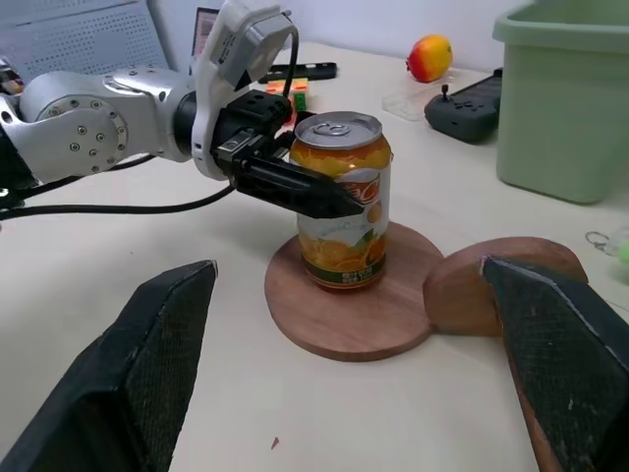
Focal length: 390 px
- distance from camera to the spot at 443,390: 236 mm
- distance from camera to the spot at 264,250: 353 mm
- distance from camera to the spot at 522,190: 387 mm
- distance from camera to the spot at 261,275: 329 mm
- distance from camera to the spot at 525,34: 300 mm
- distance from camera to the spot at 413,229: 335 mm
